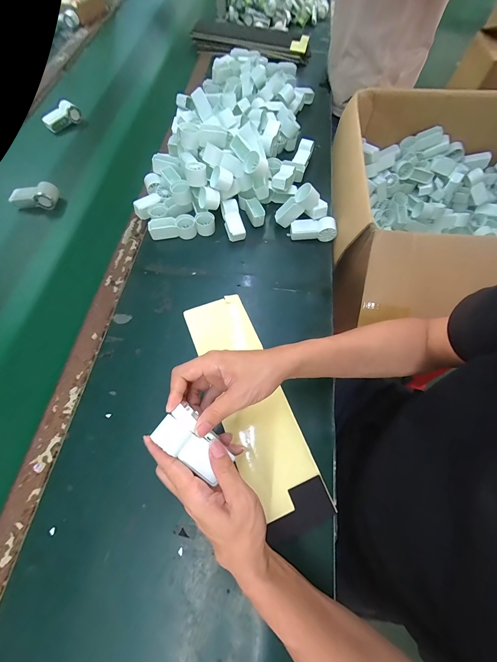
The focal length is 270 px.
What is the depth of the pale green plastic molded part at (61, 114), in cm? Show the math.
Edge pixels: (49, 131), (76, 106)
Physical span ≈ 9.9 cm
Apparent span = √((76 - 49)² + (131 - 106)²) = 37 px
Distance from the camera = focal length · physical span / apparent span = 270 · 9.9 / 37 = 72.2 cm
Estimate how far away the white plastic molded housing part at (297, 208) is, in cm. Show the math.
Edge pixels: (277, 223), (315, 189)
Physical span ≈ 10.5 cm
Apparent span = √((315 - 277)² + (223 - 189)²) = 51 px
Distance from the camera = focal length · physical span / apparent span = 270 · 10.5 / 51 = 55.6 cm
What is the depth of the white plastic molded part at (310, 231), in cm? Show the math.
Edge pixels: (289, 229), (336, 229)
Physical span ≈ 9.8 cm
Apparent span = 336 - 289 = 47 px
Distance from the camera = focal length · physical span / apparent span = 270 · 9.8 / 47 = 56.3 cm
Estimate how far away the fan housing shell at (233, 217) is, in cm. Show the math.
Edge pixels: (226, 199), (238, 241)
Physical span ≈ 9.0 cm
Apparent span = √((238 - 226)² + (241 - 199)²) = 44 px
Distance from the camera = focal length · physical span / apparent span = 270 · 9.0 / 44 = 55.2 cm
